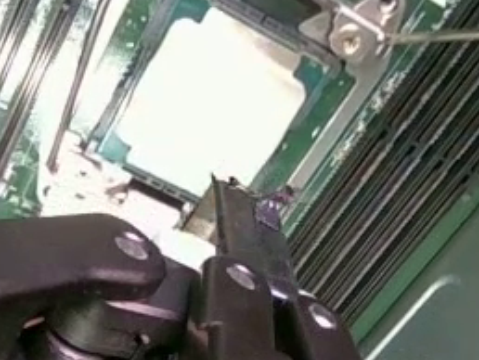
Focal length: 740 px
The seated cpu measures 41 mm across.
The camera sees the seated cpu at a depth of 201 mm.
